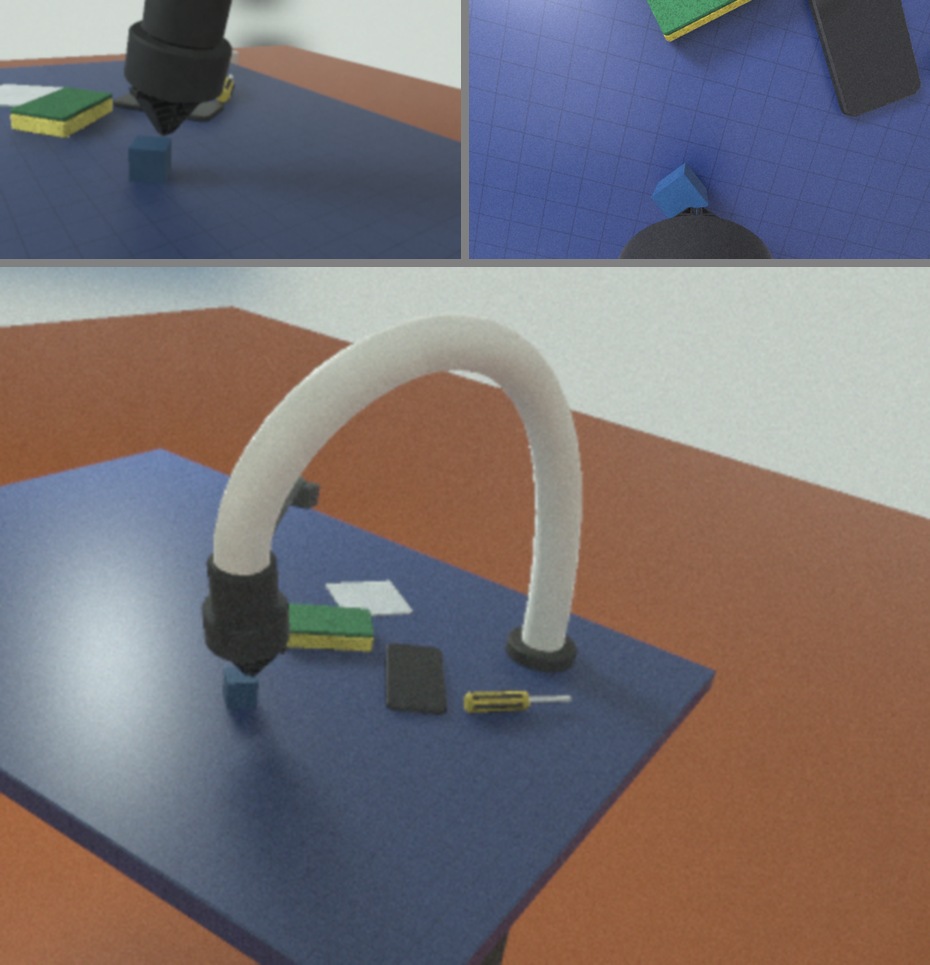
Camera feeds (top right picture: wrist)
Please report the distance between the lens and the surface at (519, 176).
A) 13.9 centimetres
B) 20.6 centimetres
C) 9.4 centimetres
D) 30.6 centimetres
B
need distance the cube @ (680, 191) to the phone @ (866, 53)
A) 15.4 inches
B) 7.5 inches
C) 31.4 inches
B
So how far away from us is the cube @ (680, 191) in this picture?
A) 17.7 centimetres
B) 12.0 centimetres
A
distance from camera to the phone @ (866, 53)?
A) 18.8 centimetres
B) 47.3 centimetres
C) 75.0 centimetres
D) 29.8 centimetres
A
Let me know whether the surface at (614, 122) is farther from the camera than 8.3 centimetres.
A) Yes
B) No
A
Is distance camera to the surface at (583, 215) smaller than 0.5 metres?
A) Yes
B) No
A
